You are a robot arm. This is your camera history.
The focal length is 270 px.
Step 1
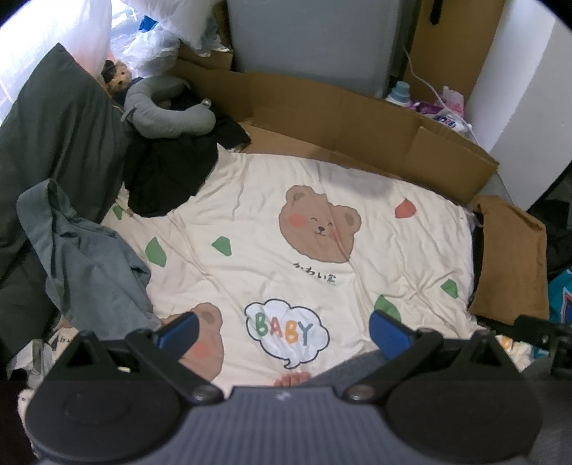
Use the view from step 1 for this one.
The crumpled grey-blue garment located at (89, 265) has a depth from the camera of nineteen inches.
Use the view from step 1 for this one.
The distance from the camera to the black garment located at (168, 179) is twenty-five inches.
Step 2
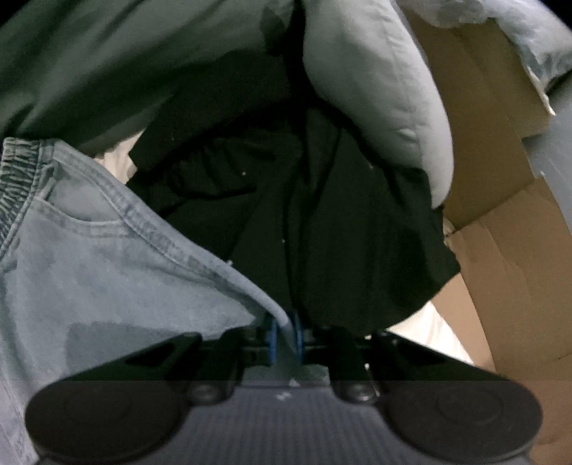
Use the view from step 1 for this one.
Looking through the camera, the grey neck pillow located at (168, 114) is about twenty-four inches away.
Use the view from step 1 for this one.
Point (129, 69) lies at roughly twenty-three inches from the camera.
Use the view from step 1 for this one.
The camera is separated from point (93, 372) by two inches.
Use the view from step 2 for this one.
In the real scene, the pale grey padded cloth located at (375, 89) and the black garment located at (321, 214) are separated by four inches, point to point.
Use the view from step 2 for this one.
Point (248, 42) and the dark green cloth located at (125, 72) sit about four inches from each other.
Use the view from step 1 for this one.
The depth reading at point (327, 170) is twenty-eight inches.
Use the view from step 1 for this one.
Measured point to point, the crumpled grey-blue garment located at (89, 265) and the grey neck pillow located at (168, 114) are seventeen inches apart.
